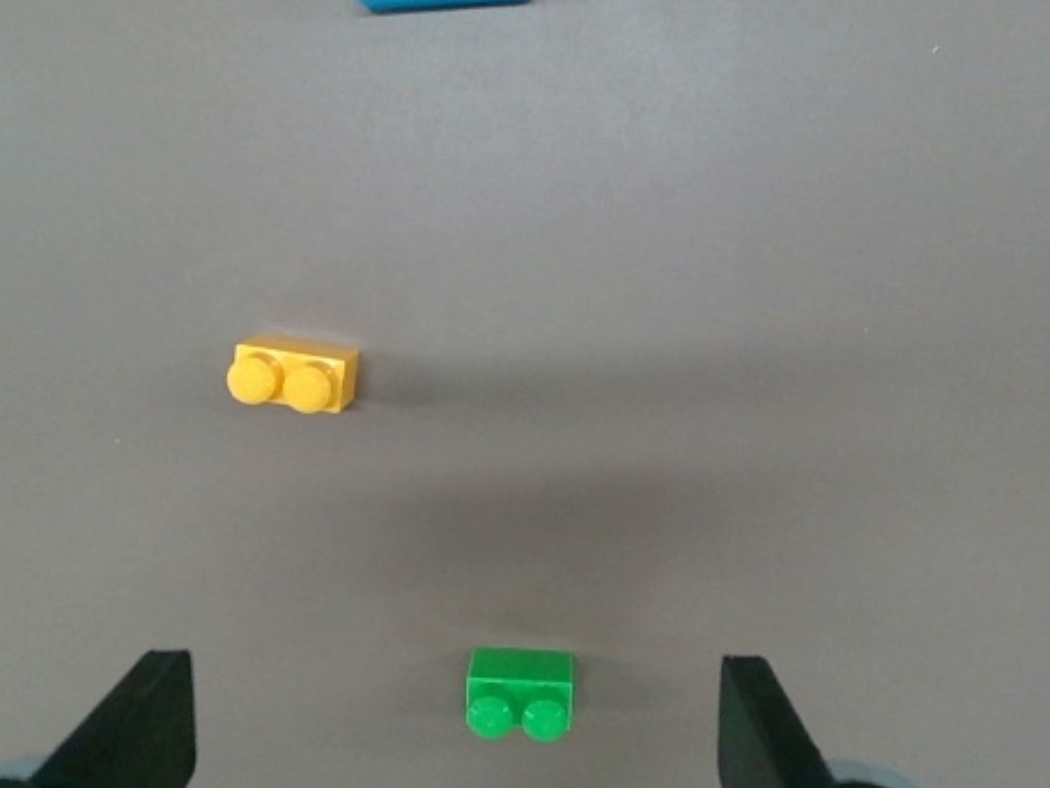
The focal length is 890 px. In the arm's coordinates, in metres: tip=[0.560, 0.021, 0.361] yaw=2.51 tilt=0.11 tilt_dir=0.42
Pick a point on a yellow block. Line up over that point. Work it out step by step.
Yellow block: pixel (309, 375)
Where the gripper would land: (533, 330)
Gap right in the picture ≈ -0.121 m
Gap up in the picture ≈ -0.014 m
Picture right, in the arm's axes = (cos(yaw), sin(yaw)) = (cos(2.51), sin(2.51)) = (-0.807, 0.590)
Picture up, in the arm's axes = (-sin(yaw), cos(yaw)) = (-0.590, -0.807)
Move = gap right × picture right + gap up × picture up = -0.121 × (-0.807, 0.590) + (-0.014) × (-0.590, -0.807) = (0.106, -0.060) m
Goal = tip + move = (0.560, 0.021) + (0.106, -0.060) = (0.666, -0.039) m
Distance to move = √(0.106² + (-0.060)²) = 0.122 m
Lined up to begin with (within 0.02 m)? 0.122 ≥ 0.02, so no
